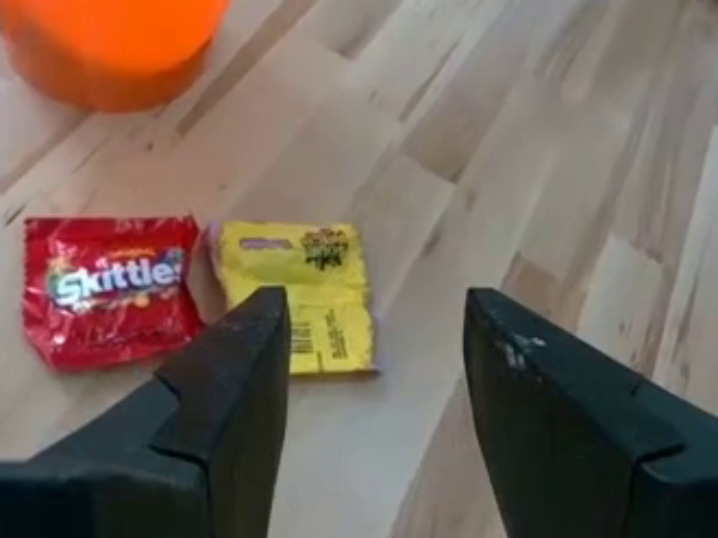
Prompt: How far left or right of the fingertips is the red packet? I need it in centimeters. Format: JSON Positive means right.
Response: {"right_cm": -9.8}

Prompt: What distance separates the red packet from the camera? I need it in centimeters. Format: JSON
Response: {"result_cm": 30.0}

